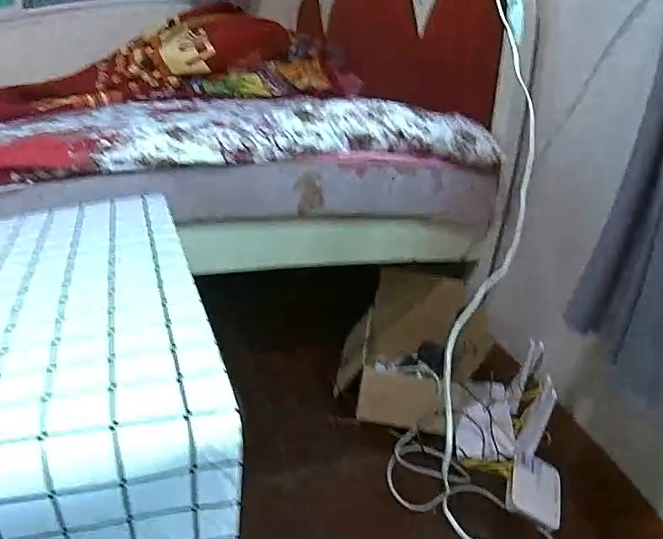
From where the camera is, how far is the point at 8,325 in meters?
0.377

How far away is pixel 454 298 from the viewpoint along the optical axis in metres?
1.144

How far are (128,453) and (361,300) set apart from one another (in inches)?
40.36

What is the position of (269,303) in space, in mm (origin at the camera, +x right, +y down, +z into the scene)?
(-160, 89, 1329)

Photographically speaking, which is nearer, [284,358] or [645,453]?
[645,453]

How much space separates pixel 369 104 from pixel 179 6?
148.5 cm

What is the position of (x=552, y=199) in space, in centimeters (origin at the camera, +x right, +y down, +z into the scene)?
(45.0, -16.4, 99.1)

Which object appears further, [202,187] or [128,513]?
[202,187]

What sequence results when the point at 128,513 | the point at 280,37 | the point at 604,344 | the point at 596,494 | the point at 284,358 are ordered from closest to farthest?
1. the point at 128,513
2. the point at 604,344
3. the point at 596,494
4. the point at 284,358
5. the point at 280,37

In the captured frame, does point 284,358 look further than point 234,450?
Yes

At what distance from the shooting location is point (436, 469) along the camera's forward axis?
86.1 cm

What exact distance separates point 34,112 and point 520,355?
1468 millimetres

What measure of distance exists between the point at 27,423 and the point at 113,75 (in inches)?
63.42

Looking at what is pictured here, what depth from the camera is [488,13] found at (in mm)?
1016

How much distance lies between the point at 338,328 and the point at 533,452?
57.6cm

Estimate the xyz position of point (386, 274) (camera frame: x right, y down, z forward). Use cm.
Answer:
(12.2, 0.9, 113.8)

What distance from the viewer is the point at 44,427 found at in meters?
0.265

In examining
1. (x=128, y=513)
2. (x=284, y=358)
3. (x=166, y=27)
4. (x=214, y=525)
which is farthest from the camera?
(x=166, y=27)

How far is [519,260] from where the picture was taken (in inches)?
42.90

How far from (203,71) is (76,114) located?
0.461m

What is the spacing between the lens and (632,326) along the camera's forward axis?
2.100 ft

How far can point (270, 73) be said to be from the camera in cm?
150.7

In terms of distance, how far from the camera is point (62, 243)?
0.549 m
